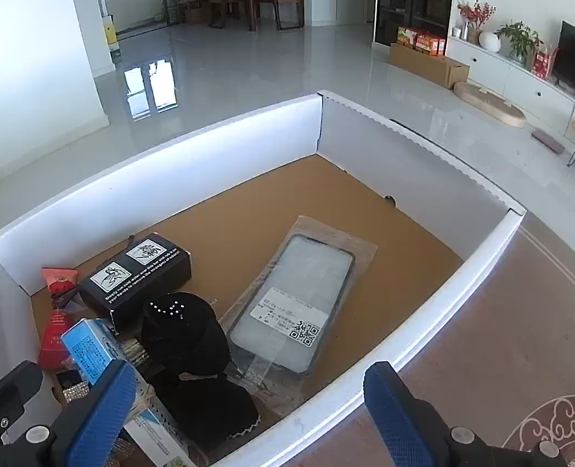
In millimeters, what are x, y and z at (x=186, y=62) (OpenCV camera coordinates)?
(-866, -1599, 2731)

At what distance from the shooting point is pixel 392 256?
364 mm

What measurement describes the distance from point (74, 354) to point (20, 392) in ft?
0.32

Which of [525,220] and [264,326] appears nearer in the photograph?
[264,326]

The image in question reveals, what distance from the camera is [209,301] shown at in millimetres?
317

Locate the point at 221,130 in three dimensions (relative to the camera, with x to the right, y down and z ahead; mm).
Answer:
(-72, -119, 367)

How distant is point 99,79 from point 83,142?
153.0cm

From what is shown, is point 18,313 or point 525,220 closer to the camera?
point 18,313

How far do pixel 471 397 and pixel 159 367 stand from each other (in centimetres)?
27.5

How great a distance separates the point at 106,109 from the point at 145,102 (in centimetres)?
29.3

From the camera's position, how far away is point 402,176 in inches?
15.85

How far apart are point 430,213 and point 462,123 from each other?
76.98 inches

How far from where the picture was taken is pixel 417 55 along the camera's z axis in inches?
94.75

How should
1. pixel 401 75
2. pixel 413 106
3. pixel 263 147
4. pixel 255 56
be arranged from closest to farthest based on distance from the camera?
pixel 263 147, pixel 413 106, pixel 401 75, pixel 255 56

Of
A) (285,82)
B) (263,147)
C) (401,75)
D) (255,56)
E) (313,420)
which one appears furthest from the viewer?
(255,56)

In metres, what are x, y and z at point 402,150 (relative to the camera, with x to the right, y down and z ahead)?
(0.142, -0.104, 0.390)

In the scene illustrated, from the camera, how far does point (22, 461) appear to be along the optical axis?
4.2 centimetres

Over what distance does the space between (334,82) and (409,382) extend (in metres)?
2.39

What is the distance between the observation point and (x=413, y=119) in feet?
6.24

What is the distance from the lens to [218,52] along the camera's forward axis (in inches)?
116.19

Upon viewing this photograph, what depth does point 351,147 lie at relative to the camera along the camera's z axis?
45.2 cm

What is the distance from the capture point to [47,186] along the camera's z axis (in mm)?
1345
